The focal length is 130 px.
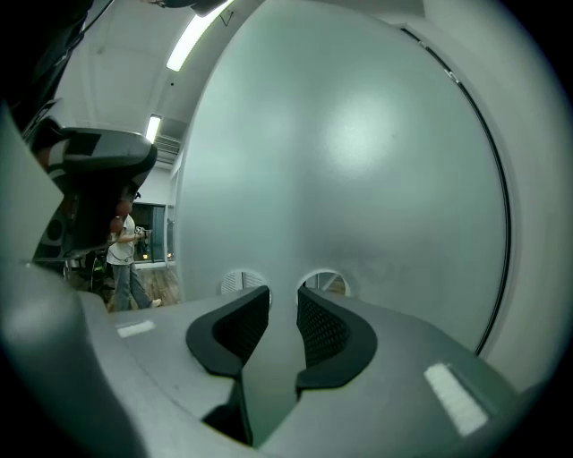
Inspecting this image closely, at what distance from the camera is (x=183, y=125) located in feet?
7.021

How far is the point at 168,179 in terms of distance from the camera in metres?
2.701
